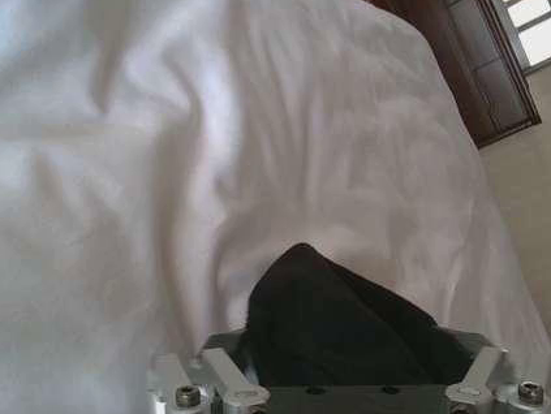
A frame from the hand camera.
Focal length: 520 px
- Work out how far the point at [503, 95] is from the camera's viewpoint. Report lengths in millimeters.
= 2654
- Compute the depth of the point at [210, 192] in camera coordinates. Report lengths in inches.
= 9.6
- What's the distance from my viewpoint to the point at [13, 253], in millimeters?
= 152
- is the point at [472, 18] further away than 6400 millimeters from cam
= no
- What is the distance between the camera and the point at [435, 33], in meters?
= 2.701
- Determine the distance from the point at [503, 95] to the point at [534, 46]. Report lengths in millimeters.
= 532
